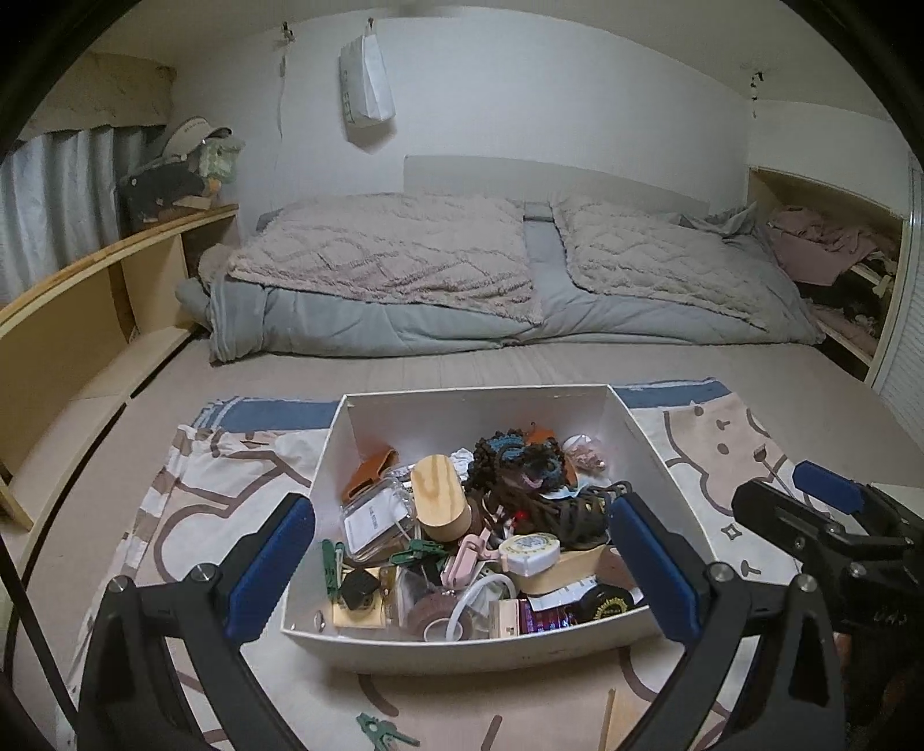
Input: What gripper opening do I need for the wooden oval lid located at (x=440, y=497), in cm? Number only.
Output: 4.3
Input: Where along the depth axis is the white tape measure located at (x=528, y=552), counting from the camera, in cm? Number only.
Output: 25.3
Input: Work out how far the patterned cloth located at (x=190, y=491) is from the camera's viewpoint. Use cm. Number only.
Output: 33.4
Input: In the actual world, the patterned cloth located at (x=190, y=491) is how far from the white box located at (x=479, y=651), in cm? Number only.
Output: 38.0
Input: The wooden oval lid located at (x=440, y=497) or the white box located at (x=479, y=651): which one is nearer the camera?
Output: white box
